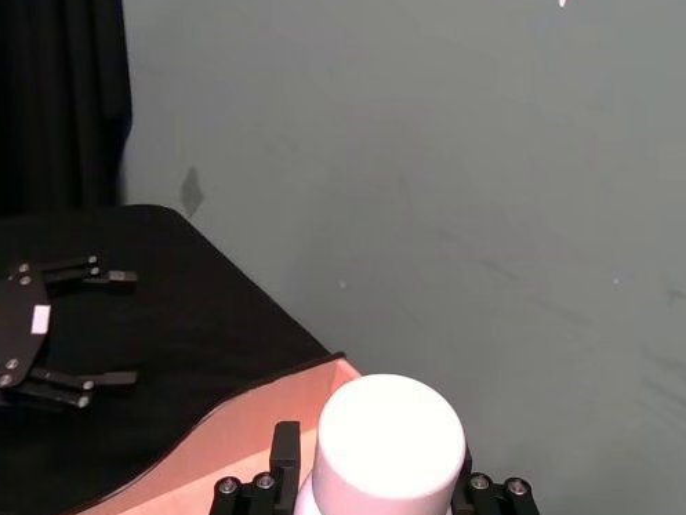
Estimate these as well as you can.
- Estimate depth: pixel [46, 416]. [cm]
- approx. 43 cm
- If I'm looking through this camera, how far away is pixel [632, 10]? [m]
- approx. 0.31 m
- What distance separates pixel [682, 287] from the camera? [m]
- approx. 0.31 m
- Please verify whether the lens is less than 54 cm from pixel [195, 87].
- no
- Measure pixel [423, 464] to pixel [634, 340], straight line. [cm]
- approx. 27 cm
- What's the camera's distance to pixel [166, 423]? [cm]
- approx. 45 cm
